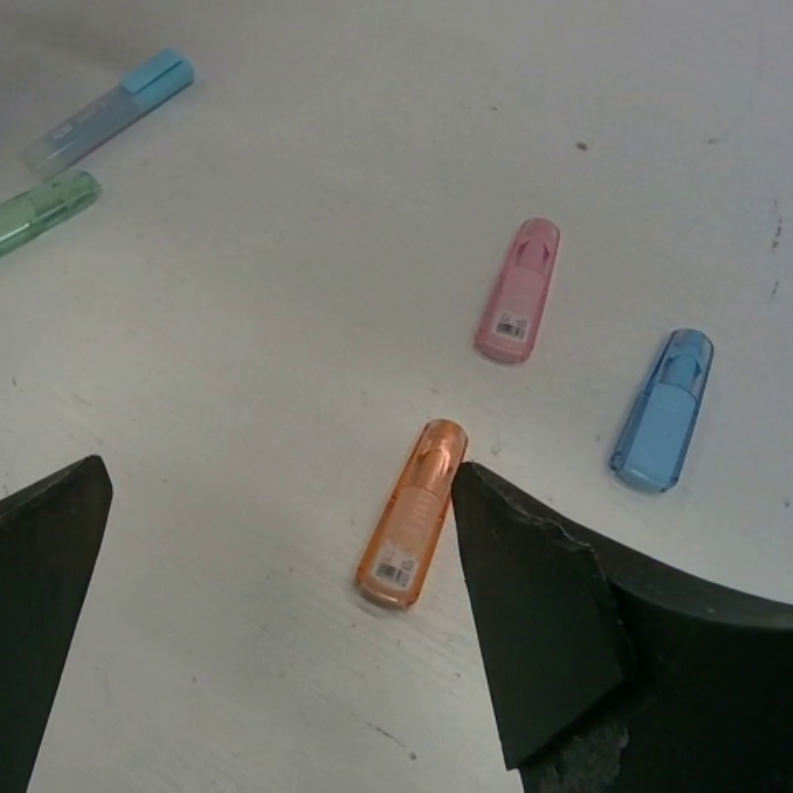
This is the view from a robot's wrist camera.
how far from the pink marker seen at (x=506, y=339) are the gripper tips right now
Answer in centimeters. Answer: 19.1 centimeters.
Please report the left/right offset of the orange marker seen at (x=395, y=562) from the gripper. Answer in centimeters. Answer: 4.2 centimeters to the right.
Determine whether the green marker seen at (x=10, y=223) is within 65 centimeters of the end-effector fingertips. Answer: Yes.
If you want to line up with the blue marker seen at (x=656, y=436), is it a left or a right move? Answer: Right.
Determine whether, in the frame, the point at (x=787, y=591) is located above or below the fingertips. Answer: Below.
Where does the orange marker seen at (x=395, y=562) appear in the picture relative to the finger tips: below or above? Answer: Below.
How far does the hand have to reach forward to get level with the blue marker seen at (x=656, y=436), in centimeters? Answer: 8.6 centimeters.
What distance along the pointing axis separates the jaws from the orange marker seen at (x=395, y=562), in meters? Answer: 0.036 meters.
